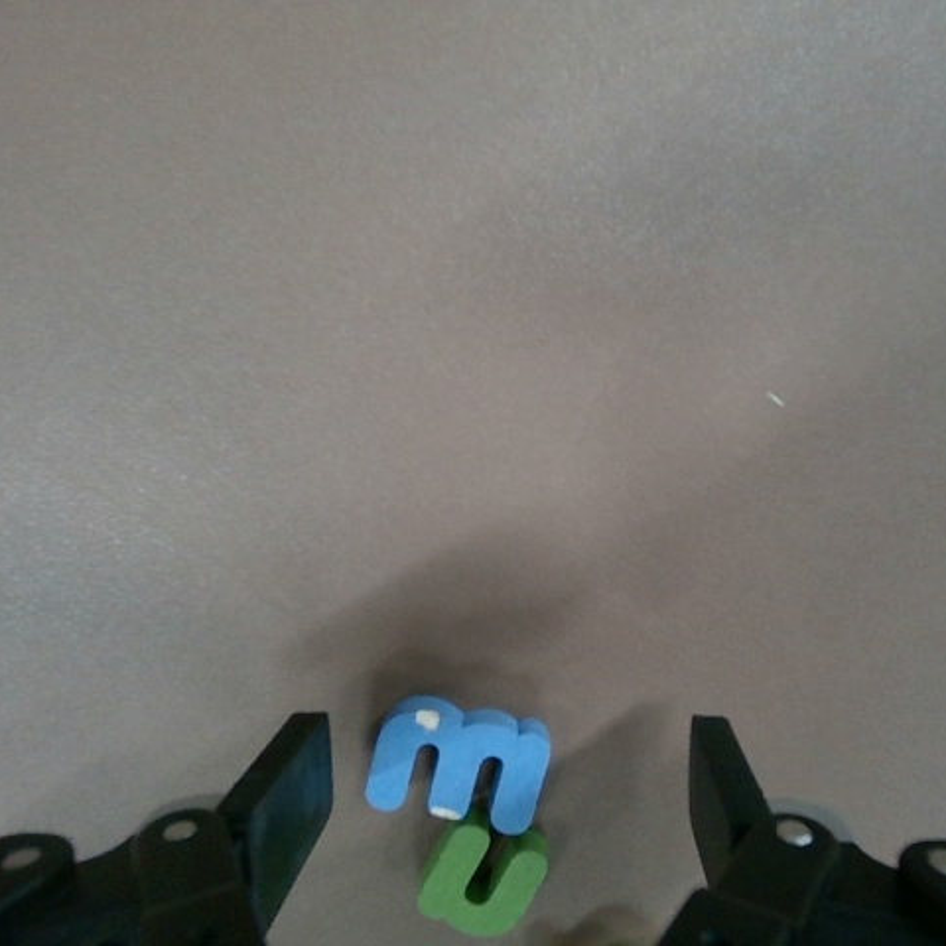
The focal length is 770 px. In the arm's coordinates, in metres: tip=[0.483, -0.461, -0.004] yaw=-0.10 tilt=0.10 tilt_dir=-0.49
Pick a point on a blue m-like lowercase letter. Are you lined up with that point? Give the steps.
Blue m-like lowercase letter: at (456, 757)
Spot straight below the gripper: (508, 770)
Offset right in the picture: about -0.011 m
Offset up in the picture: about 0.005 m
Picture right, in the arm's axes = (cos(yaw), sin(yaw)) = (cos(-0.10), sin(-0.10)) = (0.995, -0.100)
Picture up, in the arm's axes = (-sin(yaw), cos(yaw)) = (0.100, 0.995)
Move = offset right * picture right + offset up * picture up = -0.011 * (0.995, -0.100) + 0.005 * (0.100, 0.995) = (-0.010, 0.006) m
Target = tip + move = (0.483, -0.461) + (-0.010, 0.006) = (0.473, -0.455) m
Distance to move = sqrt((-0.010)^2 + 0.006^2) = 0.012 m
Lined up (within 0.02 m)? 0.012 < 0.02, so yes
